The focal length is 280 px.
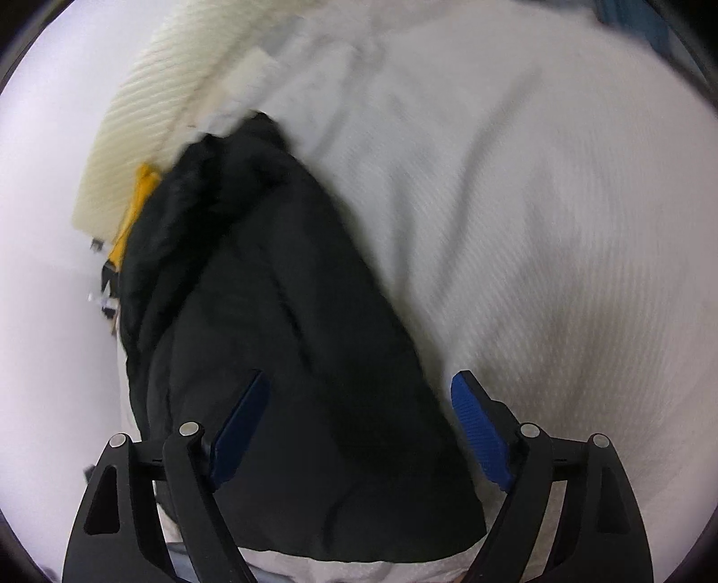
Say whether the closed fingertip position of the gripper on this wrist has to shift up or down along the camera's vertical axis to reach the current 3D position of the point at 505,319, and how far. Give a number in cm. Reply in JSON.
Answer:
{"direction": "up", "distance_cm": 2.5}

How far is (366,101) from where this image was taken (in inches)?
10.42

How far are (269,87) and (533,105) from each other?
552 mm

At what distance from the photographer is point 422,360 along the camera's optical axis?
0.17 metres

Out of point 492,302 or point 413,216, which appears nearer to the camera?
point 492,302

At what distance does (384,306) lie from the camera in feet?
0.59

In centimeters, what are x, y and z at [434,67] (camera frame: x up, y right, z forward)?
(25.6, 8.6, 21.6)

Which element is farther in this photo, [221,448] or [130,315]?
[130,315]

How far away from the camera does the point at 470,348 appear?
5.91 inches

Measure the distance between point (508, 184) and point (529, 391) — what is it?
0.436 ft

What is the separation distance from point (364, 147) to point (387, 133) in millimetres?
27

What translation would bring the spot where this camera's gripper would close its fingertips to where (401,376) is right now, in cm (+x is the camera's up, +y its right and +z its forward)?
(-0.8, 2.5, 2.5)

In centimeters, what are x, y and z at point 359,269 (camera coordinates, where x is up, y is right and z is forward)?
(2.1, 0.2, 19.3)

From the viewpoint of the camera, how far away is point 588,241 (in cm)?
11.5

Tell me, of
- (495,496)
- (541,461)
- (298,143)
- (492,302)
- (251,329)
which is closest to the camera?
(541,461)

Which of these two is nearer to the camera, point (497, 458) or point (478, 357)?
point (497, 458)

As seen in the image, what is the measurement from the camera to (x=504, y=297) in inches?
5.71

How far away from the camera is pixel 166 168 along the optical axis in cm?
95.6

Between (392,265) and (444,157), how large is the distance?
0.10 metres

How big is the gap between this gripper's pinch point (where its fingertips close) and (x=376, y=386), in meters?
0.03

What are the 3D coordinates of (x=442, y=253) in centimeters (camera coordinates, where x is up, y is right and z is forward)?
(3.1, 5.8, 17.7)

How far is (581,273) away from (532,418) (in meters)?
0.08

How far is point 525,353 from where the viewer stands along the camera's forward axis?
12.8 cm

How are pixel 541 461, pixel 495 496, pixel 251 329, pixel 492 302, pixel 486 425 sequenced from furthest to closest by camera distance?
pixel 251 329 → pixel 492 302 → pixel 495 496 → pixel 486 425 → pixel 541 461

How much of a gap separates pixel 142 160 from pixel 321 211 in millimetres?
1290

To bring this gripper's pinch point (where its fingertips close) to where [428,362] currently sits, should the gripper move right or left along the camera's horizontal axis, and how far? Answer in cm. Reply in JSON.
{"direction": "right", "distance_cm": 4.4}

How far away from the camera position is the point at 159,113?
2.417 feet
